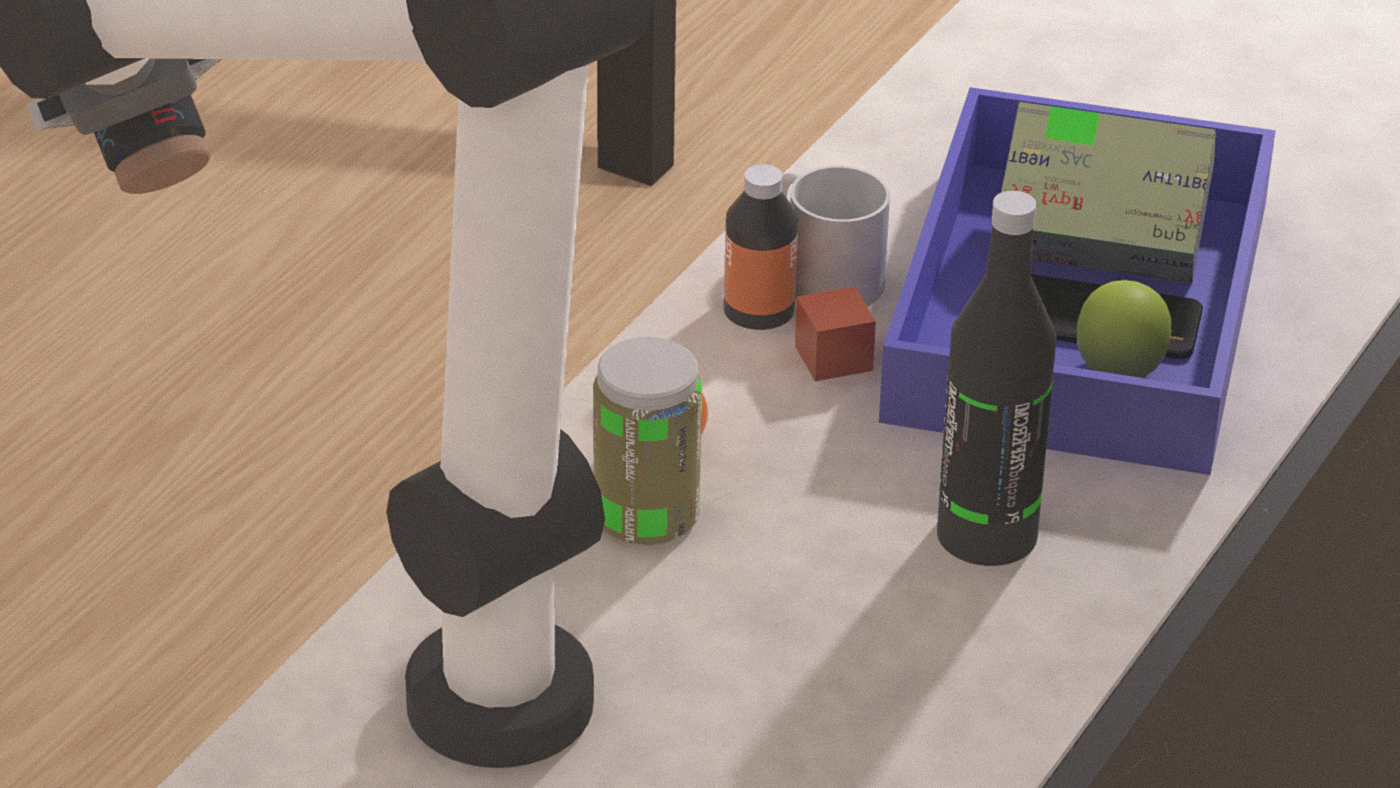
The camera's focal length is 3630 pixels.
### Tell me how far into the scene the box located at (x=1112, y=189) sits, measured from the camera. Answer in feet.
About 9.7 feet.

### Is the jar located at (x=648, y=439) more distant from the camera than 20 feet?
No.

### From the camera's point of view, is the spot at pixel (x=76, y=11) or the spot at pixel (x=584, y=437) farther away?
The spot at pixel (x=584, y=437).

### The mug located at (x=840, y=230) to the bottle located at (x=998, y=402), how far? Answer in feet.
About 1.1 feet.

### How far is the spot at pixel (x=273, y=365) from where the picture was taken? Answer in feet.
About 13.8 feet.

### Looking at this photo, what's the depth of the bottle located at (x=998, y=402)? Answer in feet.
About 8.5 feet.

